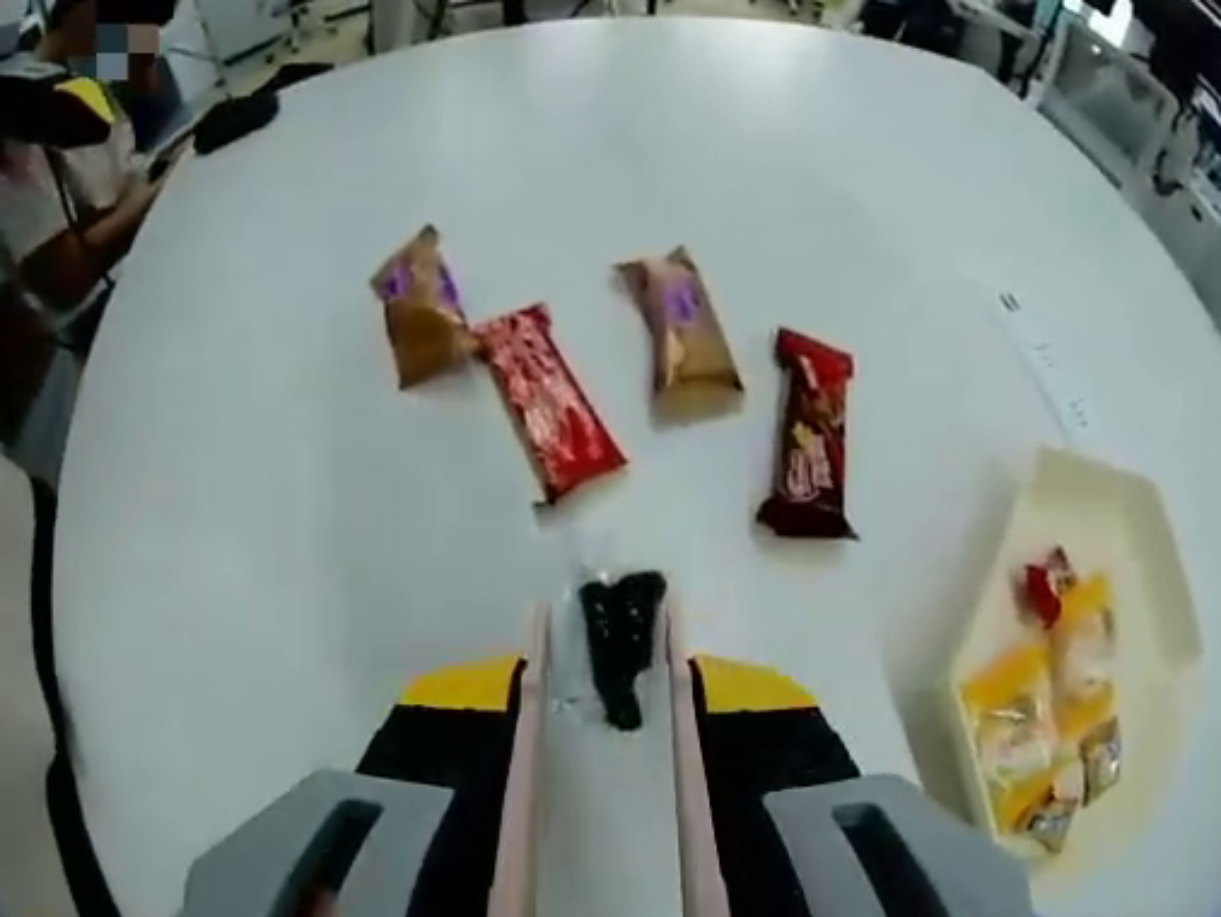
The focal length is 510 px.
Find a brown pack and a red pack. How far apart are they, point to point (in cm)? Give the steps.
Brown pack: pixel (698, 380), depth ≈ 19.0 cm
Red pack: pixel (568, 442), depth ≈ 17.7 cm
Offset across the image ≈ 5.3 cm
Depth offset = 19.0 − 17.7 = 1.3 cm
Straight-line distance = √(offset across the image² + depth offset²) = √(5.3² + 1.3²) = 5.5 cm
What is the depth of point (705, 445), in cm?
19.2
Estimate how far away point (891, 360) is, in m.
0.216
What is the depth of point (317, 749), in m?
0.131
